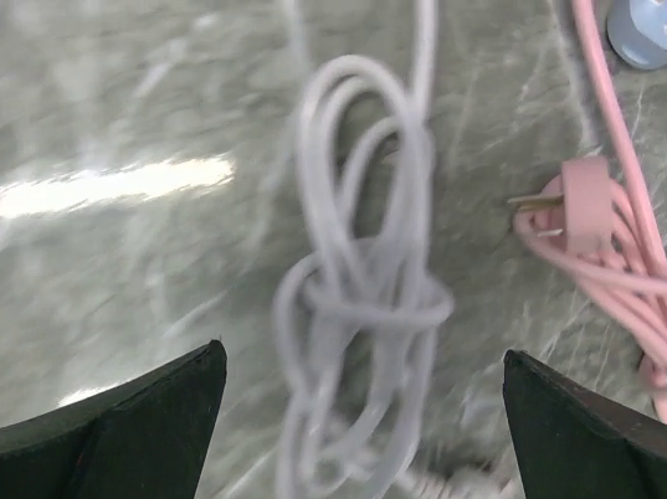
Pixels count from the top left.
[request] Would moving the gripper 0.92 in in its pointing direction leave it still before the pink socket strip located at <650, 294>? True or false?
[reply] True.
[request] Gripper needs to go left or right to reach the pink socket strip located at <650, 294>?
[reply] Right.
